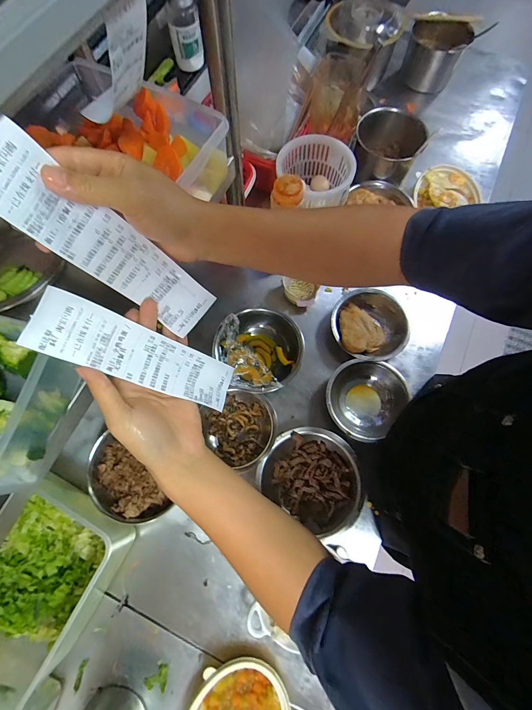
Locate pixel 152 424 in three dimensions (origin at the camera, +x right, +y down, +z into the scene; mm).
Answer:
(-102, 62, 282)

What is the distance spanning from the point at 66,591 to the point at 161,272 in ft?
1.999

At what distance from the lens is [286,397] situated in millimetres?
690

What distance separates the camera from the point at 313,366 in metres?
0.707

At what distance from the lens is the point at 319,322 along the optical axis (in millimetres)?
757

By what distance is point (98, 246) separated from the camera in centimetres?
26.6

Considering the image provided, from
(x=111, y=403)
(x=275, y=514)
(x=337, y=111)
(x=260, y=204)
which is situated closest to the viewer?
(x=111, y=403)

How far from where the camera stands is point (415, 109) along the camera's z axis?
959 millimetres

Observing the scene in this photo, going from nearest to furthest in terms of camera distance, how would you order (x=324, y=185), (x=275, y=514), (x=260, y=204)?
(x=275, y=514) < (x=324, y=185) < (x=260, y=204)

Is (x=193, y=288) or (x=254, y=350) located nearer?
(x=193, y=288)

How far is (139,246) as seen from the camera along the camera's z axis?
280mm

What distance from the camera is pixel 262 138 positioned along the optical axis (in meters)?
0.715

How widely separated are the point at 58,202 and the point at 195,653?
0.704m

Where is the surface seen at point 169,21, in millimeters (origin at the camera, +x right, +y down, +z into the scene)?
(-215, -747, 707)

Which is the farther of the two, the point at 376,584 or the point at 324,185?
the point at 324,185

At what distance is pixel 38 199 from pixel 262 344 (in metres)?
0.526

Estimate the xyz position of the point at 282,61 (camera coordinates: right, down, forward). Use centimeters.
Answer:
(3.6, -66.0, 71.0)

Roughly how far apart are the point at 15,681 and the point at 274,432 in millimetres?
574

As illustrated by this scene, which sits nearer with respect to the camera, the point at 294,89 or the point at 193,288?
the point at 193,288

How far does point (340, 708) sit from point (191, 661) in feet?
1.405

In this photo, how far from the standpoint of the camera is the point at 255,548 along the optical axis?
1.016ft

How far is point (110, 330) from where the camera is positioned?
0.287 metres

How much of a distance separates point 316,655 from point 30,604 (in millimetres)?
561
